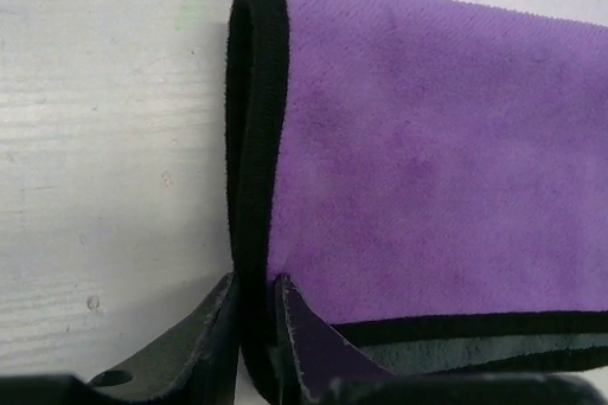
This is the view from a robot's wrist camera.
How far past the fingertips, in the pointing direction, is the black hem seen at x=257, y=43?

About 4.7 cm.

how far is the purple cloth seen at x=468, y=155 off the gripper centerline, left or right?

Right by 7.9 cm.

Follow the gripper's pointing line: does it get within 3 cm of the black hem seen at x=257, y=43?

No.

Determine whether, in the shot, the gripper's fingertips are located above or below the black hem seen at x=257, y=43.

Below.

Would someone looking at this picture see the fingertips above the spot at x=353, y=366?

Yes.

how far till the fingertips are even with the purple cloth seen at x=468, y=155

About 5.1 cm.

